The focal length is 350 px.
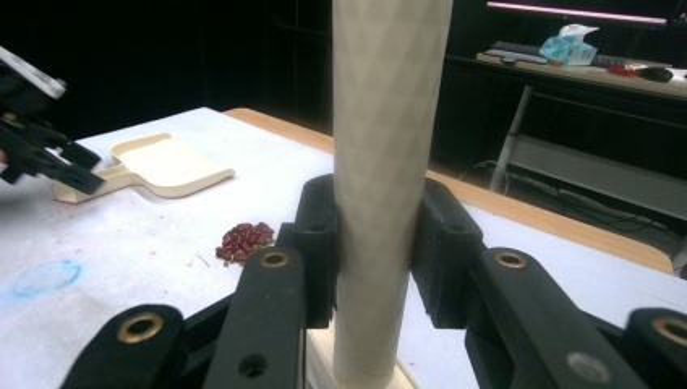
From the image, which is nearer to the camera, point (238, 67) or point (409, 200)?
point (409, 200)

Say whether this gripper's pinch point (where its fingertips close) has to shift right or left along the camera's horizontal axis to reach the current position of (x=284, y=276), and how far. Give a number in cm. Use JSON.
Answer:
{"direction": "left", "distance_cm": 2.0}

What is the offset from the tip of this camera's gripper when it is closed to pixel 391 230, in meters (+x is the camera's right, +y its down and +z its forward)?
(0.003, 0.002, -0.027)

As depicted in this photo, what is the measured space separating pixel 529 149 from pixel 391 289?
1.72 m

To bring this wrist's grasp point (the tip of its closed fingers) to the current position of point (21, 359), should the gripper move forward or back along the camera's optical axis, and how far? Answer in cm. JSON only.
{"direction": "forward", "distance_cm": 13.9}

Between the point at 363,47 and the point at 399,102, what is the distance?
0.041 ft

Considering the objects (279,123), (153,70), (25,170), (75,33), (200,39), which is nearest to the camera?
(25,170)

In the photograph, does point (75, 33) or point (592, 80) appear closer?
point (592, 80)

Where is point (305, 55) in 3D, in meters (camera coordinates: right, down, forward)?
(-0.173, -0.637, 1.620)

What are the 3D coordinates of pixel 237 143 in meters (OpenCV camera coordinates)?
(-0.177, -0.085, 0.592)

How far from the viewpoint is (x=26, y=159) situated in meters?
0.34

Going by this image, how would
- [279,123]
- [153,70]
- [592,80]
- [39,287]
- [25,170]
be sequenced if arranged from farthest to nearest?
[153,70] > [592,80] > [279,123] > [25,170] > [39,287]

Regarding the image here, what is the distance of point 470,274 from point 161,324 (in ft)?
0.20

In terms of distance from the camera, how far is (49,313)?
28.4cm

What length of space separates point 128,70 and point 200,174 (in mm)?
978

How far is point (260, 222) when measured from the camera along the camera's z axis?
40.7cm

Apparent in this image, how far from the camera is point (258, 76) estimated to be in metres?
1.69

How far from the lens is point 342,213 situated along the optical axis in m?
0.09

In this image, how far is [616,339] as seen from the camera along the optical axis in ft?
0.20

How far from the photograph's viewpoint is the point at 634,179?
1412 mm

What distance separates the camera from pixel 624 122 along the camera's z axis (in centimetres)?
135.0

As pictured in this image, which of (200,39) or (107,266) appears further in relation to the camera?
(200,39)

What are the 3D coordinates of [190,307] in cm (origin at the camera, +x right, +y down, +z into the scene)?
(-13.0, 9.7, 30.0)

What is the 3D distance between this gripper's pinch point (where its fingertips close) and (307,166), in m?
0.43

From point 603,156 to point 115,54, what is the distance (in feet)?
6.14

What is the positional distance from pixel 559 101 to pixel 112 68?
1684 millimetres

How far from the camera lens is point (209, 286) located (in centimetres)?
32.3
